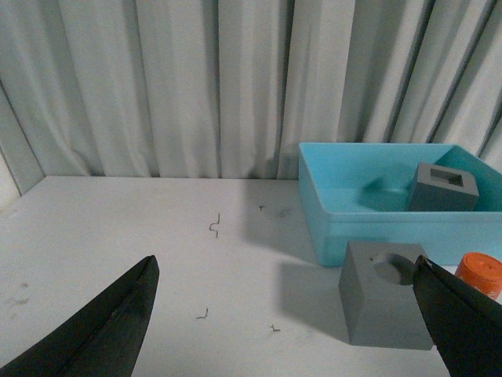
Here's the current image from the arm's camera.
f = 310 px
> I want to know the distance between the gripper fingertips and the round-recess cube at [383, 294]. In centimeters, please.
26.1 centimetres
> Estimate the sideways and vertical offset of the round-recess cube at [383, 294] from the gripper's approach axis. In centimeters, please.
right 12.5 centimetres / down 17.8 centimetres
